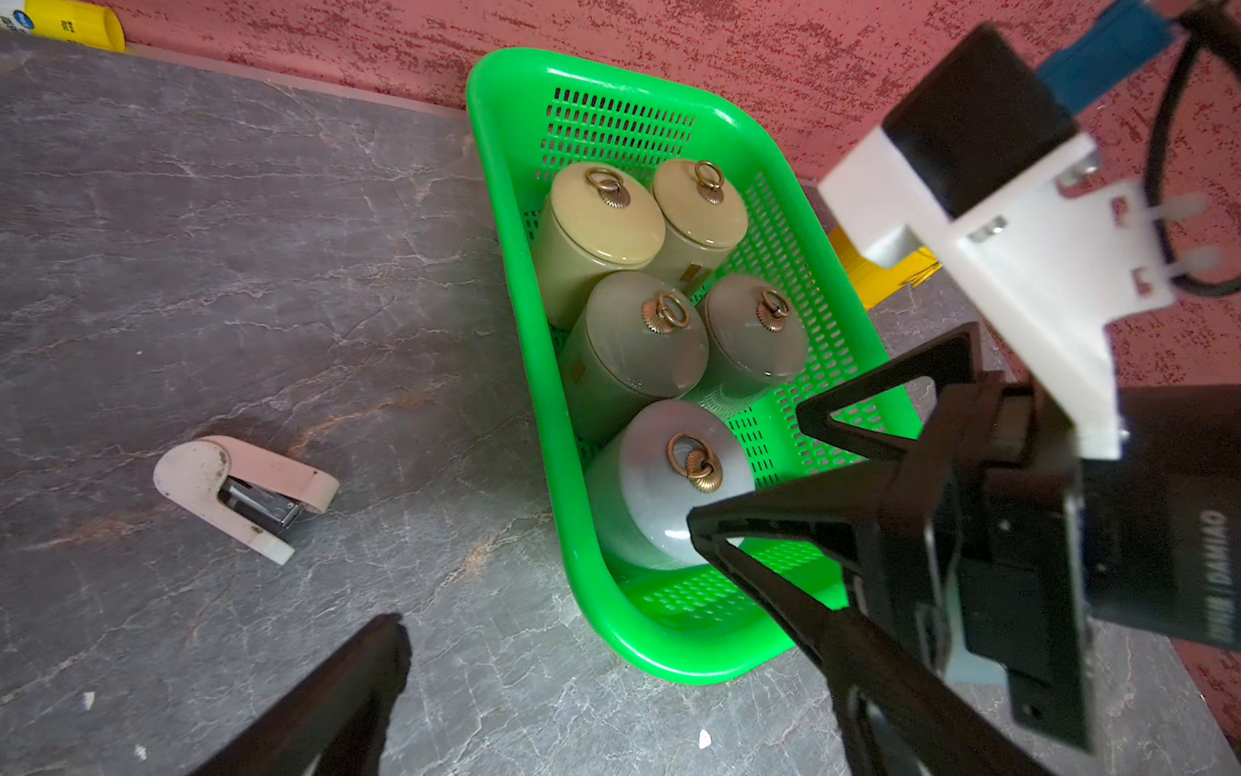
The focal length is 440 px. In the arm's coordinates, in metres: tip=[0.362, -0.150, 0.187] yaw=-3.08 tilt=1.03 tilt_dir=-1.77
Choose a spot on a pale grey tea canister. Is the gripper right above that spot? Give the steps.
Pale grey tea canister: pixel (662, 485)
Where the gripper would land: (491, 638)
Offset right in the image ~ 0.059 m
Offset up in the image ~ 0.060 m
Image right, in the arm's axes = (cos(yaw), sin(yaw)) = (cos(-3.08), sin(-3.08)) = (-0.998, -0.062)
Image up, in the arm's axes = (-sin(yaw), cos(yaw)) = (0.062, -0.998)
Move = offset right * image right + offset up * image up = 0.059 * (-0.998, -0.062) + 0.060 * (0.062, -0.998) = (-0.055, -0.064) m
Goal = tip + move = (0.362, -0.150) + (-0.055, -0.064) = (0.307, -0.214) m
Distance to move = sqrt((-0.055)**2 + (-0.064)**2) = 0.084 m
Lined up (within 0.02 m)? 0.084 >= 0.02, so no
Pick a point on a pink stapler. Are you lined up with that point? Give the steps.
Pink stapler: pixel (242, 490)
Where the gripper would land: (491, 638)
Offset right in the image ~ -0.128 m
Offset up in the image ~ 0.058 m
Image right, in the arm's axes = (cos(yaw), sin(yaw)) = (cos(-3.08), sin(-3.08)) = (-0.998, -0.062)
Image up, in the arm's axes = (-sin(yaw), cos(yaw)) = (0.062, -0.998)
Move = offset right * image right + offset up * image up = -0.128 * (-0.998, -0.062) + 0.058 * (0.062, -0.998) = (0.131, -0.050) m
Goal = tip + move = (0.362, -0.150) + (0.131, -0.050) = (0.493, -0.200) m
Distance to move = sqrt(0.131**2 + (-0.050)**2) = 0.140 m
Lined up (within 0.02 m)? 0.140 >= 0.02, so no
